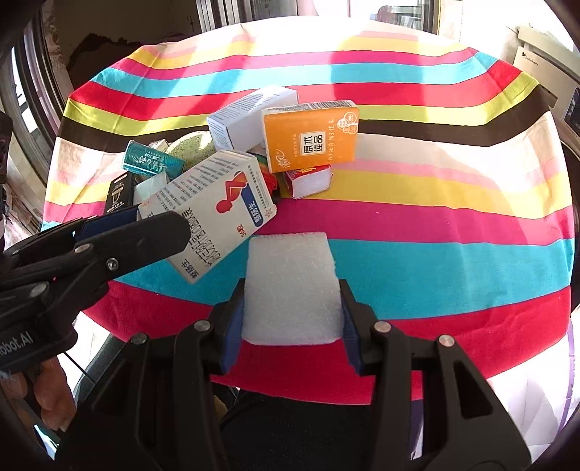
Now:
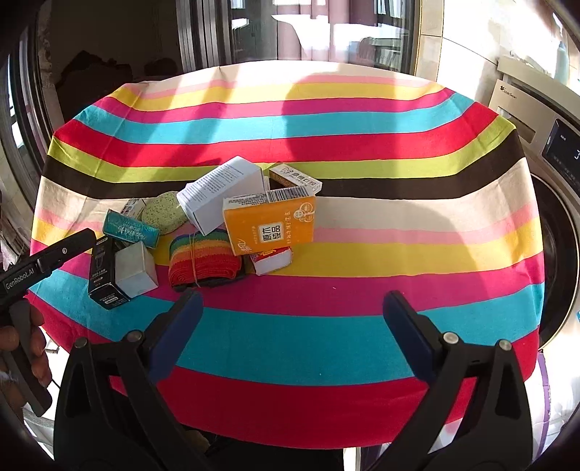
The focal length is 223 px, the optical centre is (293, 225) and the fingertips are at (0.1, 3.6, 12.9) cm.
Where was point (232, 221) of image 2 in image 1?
[273, 127]
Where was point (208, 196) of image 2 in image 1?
[243, 114]
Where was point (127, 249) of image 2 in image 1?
[148, 180]
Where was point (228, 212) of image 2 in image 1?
[269, 117]
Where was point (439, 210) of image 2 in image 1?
[471, 155]
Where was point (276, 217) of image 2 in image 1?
[319, 125]
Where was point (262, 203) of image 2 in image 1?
[304, 110]
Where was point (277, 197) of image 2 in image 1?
[319, 106]
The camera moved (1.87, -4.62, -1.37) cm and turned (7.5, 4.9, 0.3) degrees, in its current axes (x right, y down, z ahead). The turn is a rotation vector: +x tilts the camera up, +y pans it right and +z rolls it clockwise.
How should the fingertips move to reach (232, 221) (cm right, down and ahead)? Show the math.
In image 1: (273, 127)
Lens distortion: too large to triangulate
Estimated depth ~ 16.6 cm
Right of the camera ~ -4.7 cm
Down from the camera ~ -0.3 cm
From the fingertips = (right, down, depth) - fingertips = (-4.7, -0.3, 16.6) - (0.1, 3.6, 12.9) = (-4.8, -3.9, 3.7) cm
Between the fingers? no
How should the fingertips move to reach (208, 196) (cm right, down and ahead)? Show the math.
In image 1: (243, 114)
Lens distortion: too large to triangulate
Estimated depth ~ 19.0 cm
Right of the camera ~ -7.7 cm
Down from the camera ~ -2.6 cm
From the fingertips = (right, down, depth) - fingertips = (-7.7, -2.6, 19.0) - (0.1, 3.6, 12.9) = (-7.8, -6.2, 6.1) cm
Between the fingers? no
